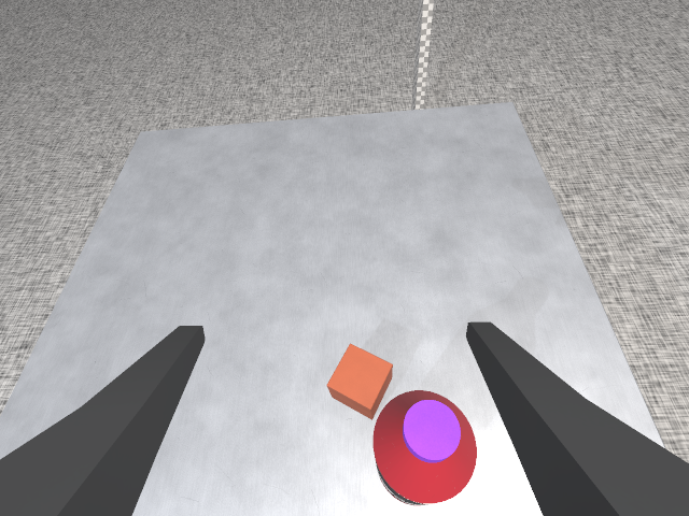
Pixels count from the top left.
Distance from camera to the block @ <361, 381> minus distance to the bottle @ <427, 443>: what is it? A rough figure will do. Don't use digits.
fourteen centimetres
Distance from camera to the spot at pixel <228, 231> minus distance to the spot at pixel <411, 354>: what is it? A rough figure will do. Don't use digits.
twelve centimetres
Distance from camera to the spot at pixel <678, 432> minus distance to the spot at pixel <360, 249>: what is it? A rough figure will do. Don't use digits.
forty-six centimetres
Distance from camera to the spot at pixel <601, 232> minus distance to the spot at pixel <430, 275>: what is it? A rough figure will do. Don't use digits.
eighty-four centimetres
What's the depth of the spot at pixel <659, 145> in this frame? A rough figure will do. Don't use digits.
one hundred forty-eight centimetres
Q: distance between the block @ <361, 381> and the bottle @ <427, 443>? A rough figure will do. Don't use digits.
fourteen centimetres
